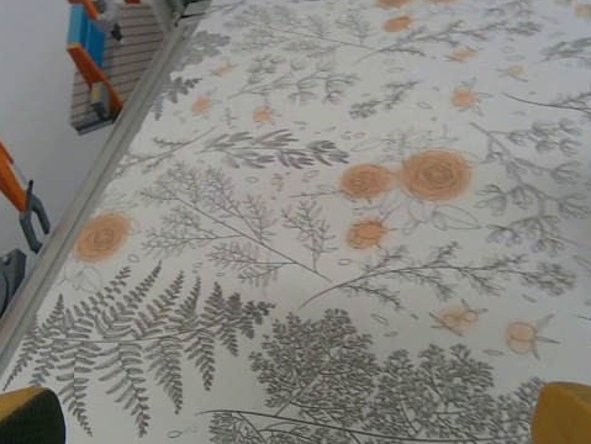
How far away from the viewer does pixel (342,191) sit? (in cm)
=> Around 30 cm
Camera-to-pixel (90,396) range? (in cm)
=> Around 25 cm
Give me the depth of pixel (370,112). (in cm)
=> Around 33 cm
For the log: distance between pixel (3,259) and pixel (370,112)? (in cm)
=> Around 30 cm
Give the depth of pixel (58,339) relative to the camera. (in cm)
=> Around 28 cm
